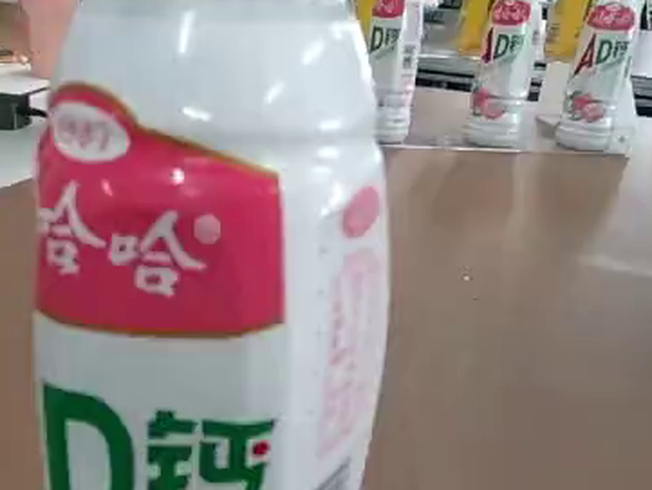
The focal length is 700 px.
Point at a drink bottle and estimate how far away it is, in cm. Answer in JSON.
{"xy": [208, 344], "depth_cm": 8.1}
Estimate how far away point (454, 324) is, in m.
0.403
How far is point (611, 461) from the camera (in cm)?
29.4
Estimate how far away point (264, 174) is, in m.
0.077
